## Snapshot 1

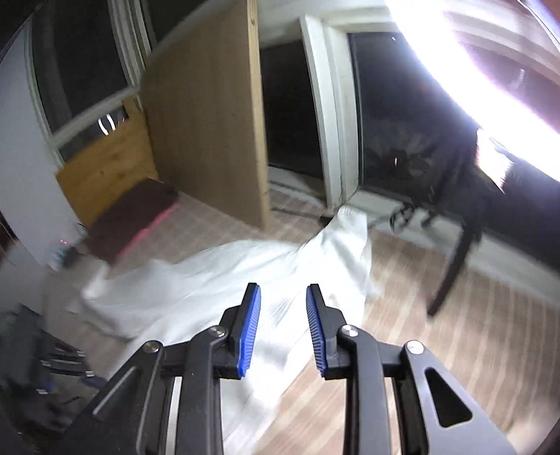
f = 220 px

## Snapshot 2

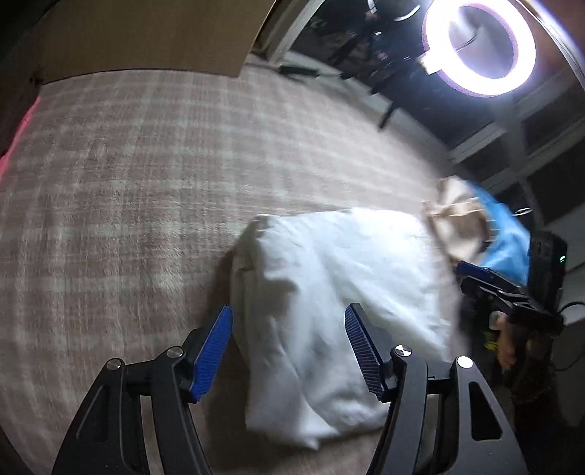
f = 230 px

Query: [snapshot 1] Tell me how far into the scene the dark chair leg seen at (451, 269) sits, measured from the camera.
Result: Looks like 20.5 centimeters.
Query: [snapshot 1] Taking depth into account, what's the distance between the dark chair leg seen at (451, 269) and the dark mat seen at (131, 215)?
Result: That's roughly 65.7 centimeters.
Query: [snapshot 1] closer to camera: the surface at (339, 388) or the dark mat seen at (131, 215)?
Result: Going with the surface at (339, 388).
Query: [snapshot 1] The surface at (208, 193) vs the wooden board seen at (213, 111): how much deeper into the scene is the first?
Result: 13.7 centimeters more distance.
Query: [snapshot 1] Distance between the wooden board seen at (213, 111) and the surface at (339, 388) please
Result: Close to 45.7 centimeters.
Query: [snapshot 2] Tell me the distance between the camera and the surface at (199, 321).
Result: I'd estimate 16.8 centimeters.
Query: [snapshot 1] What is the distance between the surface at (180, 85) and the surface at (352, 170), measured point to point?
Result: It comes to 42.0 centimeters.
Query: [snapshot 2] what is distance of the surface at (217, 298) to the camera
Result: Its depth is about 18.3 centimeters.
